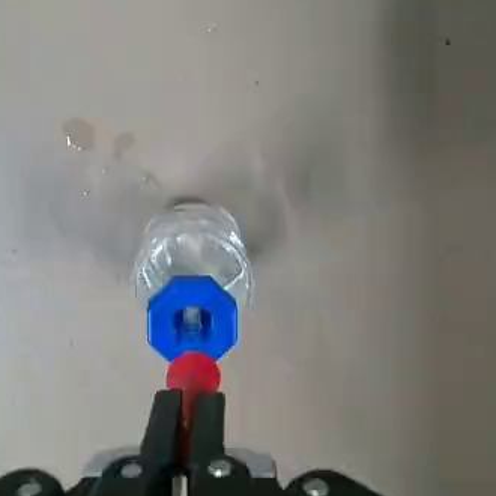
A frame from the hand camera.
How far must I push the gripper forward so the fingertips line up with the bottle?
[A] 25 cm
[B] 119 cm
[C] 54 cm
[D] 11 cm
Answer: D
what correction lines the end effector up with the bottle? horizontal and vertical
[A] left 1 cm, down 3 cm
[B] left 1 cm, up 3 cm
Answer: B
